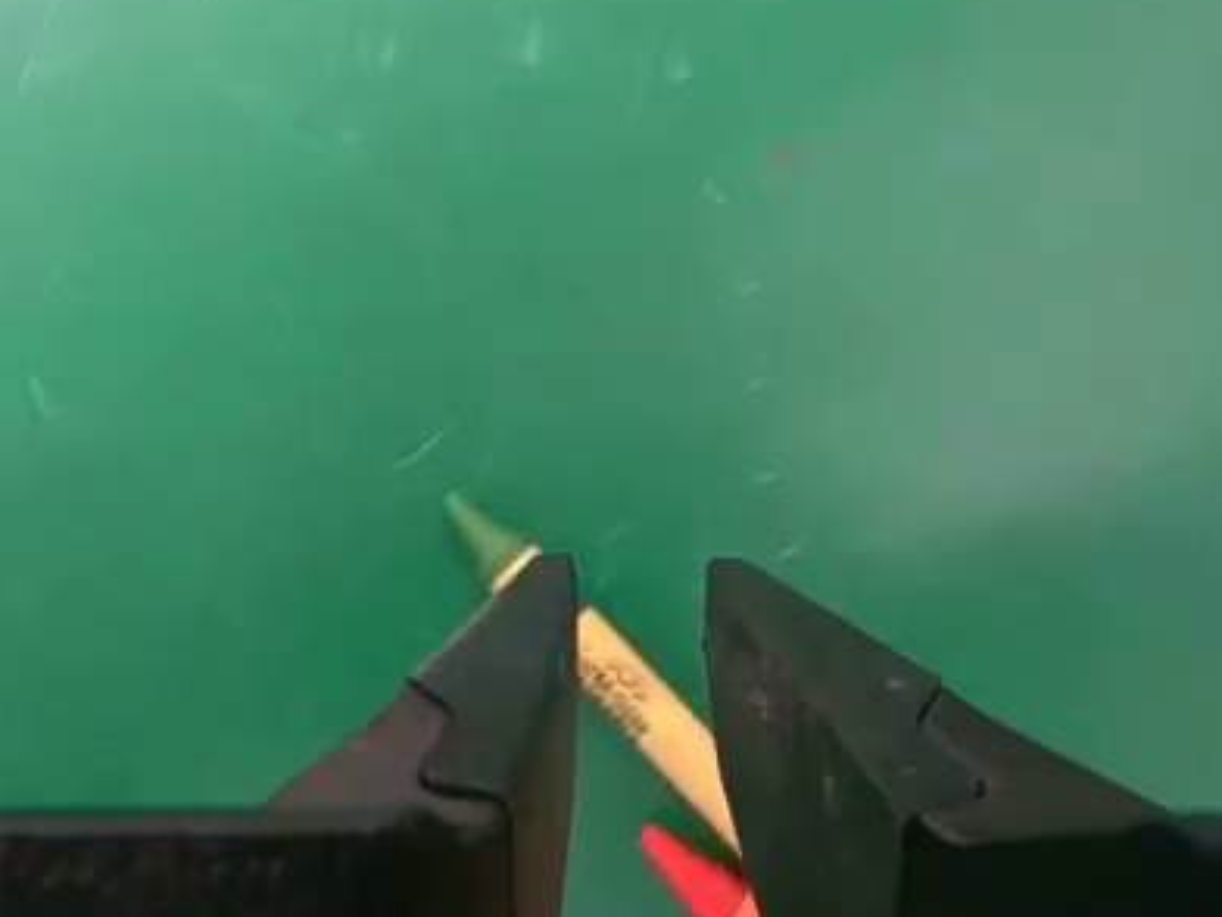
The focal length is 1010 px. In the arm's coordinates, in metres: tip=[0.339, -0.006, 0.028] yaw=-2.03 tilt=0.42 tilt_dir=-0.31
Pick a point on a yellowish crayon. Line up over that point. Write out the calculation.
Yellowish crayon: at (618, 693)
Where the gripper would land: (640, 574)
Offset right in the picture: about -0.002 m
Offset up in the picture: about -0.016 m
Picture right, in the arm's axes = (cos(yaw), sin(yaw)) = (cos(-2.03), sin(-2.03)) = (-0.443, -0.896)
Picture up, in the arm's axes = (-sin(yaw), cos(yaw)) = (0.896, -0.443)
Move = offset right * picture right + offset up * picture up = -0.002 * (-0.443, -0.896) + (-0.016) * (0.896, -0.443) = (-0.013, 0.009) m
Goal = tip + move = (0.339, -0.006) + (-0.013, 0.009) = (0.326, 0.003) m
Distance to move = sqrt((-0.013)^2 + 0.009^2) = 0.016 m
Lined up already (within 0.02 m)? 0.016 < 0.02, so yes
